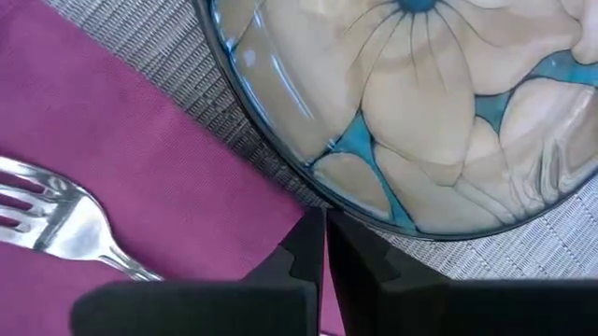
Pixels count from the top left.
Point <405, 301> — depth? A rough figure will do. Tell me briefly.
Somewhere near 5 cm.
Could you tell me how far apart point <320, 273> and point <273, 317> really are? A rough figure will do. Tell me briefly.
About 3 cm apart.
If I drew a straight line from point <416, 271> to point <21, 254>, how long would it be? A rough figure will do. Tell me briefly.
I'd say 13 cm.
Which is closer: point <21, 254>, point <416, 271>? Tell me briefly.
Point <416, 271>, by the look of it.
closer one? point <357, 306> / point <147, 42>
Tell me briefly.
Point <357, 306>, I think.
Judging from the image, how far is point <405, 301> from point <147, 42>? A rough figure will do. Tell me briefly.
About 11 cm, straight-line.
